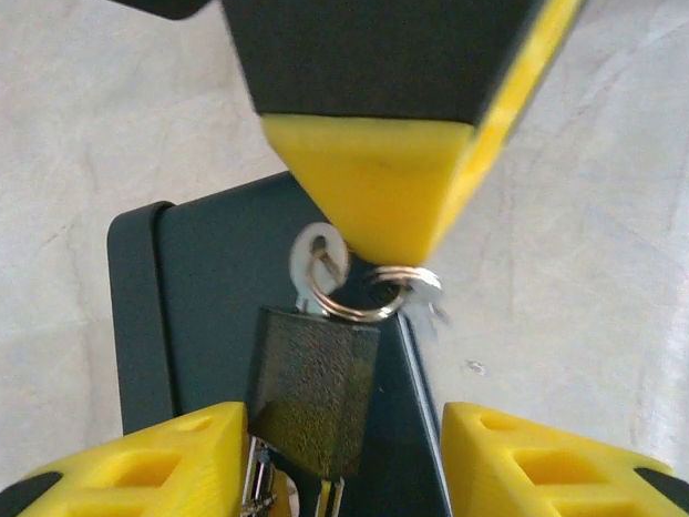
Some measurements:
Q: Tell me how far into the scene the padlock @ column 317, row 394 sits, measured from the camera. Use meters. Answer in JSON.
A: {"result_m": 0.086}
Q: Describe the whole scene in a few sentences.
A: A padlock with a key in it hangs by a dark box, and a metal ring joins that key to another one. Yellow and black gripper fingers reach in from the top and the lower corners. The surface behind is pale and slightly mottled.
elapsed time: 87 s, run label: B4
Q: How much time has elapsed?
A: The elapsed time is 87 s.
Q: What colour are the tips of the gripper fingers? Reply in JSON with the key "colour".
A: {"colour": "yellow"}
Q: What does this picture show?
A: A close-up of a padlock with a key in it and a key ring attached, in front of a dark box, with yellow gripper fingers around it.
